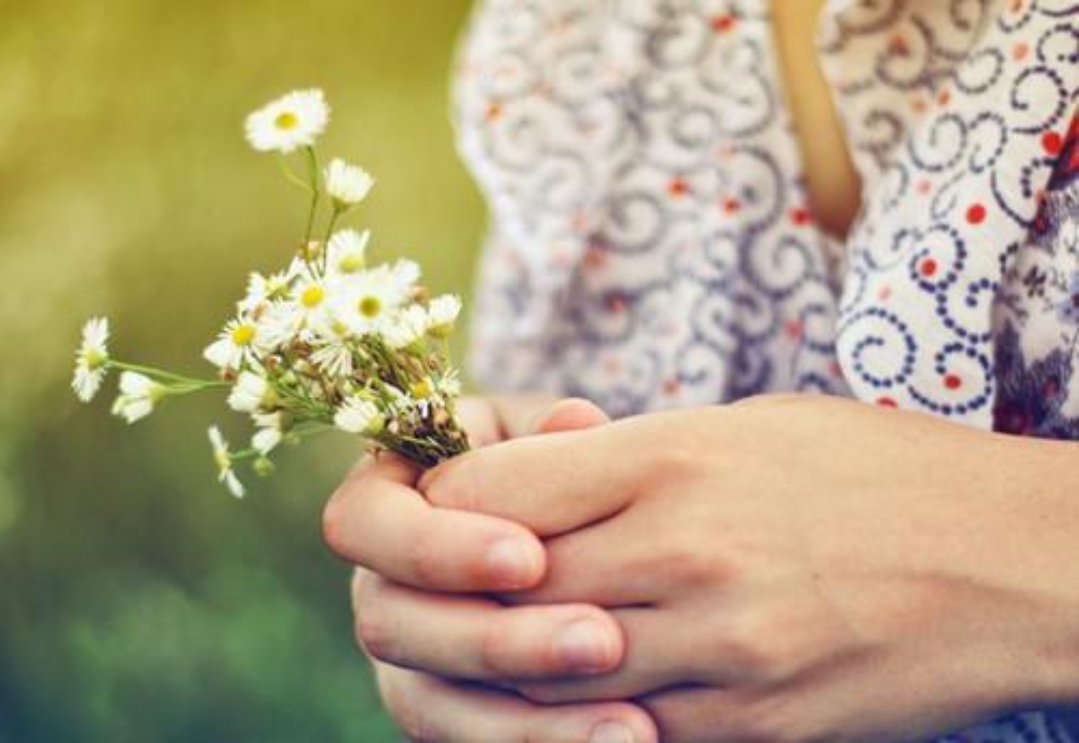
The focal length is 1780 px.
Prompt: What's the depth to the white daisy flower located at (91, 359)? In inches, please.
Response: From where the picture was taken, the white daisy flower located at (91, 359) is about 13.1 in away.

